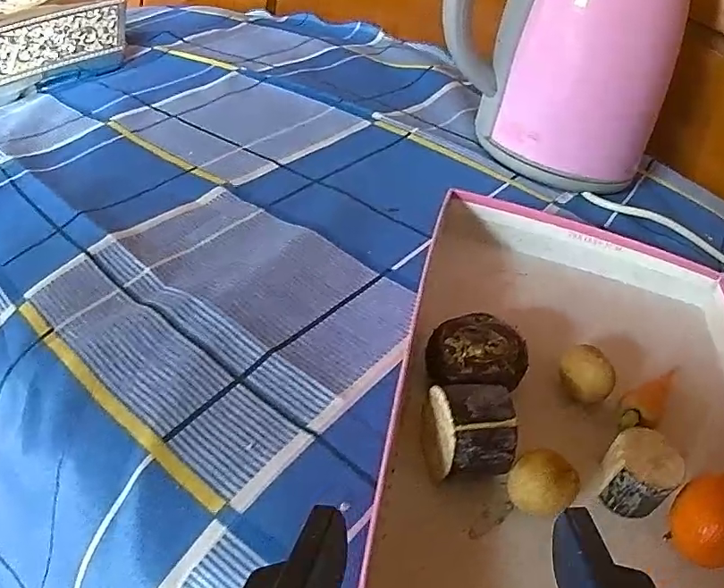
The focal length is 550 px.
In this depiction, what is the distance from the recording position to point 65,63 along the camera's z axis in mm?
481

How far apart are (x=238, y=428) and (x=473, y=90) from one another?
0.436 metres

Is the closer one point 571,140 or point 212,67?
point 571,140

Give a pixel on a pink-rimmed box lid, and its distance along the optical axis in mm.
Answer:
[710,280], 292 mm

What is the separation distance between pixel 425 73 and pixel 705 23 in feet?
0.965

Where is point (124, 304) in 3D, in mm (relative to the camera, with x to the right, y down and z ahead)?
(-116, 2, 250)

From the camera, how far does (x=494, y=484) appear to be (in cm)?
19.5

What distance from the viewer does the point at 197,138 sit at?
40.0 centimetres

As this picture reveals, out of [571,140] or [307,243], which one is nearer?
[307,243]

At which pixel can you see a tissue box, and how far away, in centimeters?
(46, 36), 44.6 centimeters

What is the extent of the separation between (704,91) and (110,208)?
52.7 centimetres

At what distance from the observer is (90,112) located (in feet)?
1.425

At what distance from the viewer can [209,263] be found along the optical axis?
28.2cm

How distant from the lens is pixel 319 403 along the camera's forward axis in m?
0.218

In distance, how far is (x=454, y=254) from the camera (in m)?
0.301

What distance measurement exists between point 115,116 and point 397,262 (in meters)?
0.300

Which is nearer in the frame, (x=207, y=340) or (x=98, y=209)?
(x=207, y=340)

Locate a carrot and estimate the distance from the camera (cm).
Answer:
[649, 396], 21.7 cm

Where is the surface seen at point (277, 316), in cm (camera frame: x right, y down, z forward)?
(-4.0, 1.0, 25.5)

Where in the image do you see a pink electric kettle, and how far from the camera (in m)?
[576, 29], 0.331 m

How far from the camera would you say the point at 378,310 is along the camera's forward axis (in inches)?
10.59
